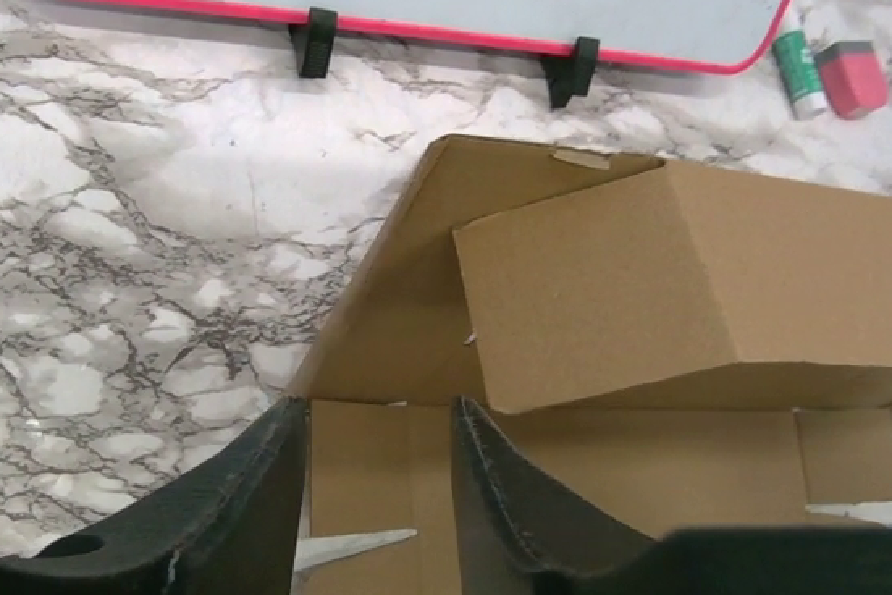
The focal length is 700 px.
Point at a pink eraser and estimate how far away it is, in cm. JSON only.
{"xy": [849, 63], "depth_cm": 50.0}
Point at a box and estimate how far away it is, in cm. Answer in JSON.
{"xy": [702, 319], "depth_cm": 16.5}
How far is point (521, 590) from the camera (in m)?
0.061
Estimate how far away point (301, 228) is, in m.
0.330
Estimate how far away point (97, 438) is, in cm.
27.7
